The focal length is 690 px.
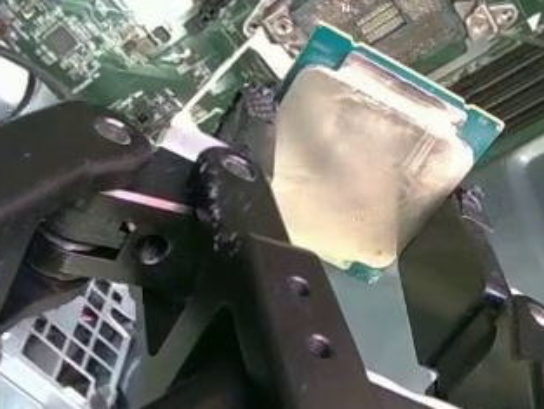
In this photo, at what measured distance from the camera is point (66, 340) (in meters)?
0.35

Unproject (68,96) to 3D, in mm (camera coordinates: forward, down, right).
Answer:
(316, -48, -91)

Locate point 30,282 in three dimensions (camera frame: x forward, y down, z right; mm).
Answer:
(99, 11, -34)

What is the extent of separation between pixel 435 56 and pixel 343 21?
0.04 metres

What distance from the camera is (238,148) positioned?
5.17 inches

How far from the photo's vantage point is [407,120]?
0.455 feet

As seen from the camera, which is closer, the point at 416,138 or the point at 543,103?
the point at 416,138

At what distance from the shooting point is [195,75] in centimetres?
31.8

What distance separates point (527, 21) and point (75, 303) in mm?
260

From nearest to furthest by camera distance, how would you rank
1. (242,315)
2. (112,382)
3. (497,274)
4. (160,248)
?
1. (242,315)
2. (160,248)
3. (497,274)
4. (112,382)

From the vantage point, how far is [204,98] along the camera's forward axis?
0.32 metres

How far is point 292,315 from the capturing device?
0.267 ft

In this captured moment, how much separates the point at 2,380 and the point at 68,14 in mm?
167

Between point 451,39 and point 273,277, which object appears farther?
point 451,39

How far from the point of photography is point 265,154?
0.13 m

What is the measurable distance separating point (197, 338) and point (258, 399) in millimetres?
23

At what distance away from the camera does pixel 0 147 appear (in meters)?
0.09

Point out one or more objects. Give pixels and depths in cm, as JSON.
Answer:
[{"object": "cpu", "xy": [371, 160], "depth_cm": 14.4}]
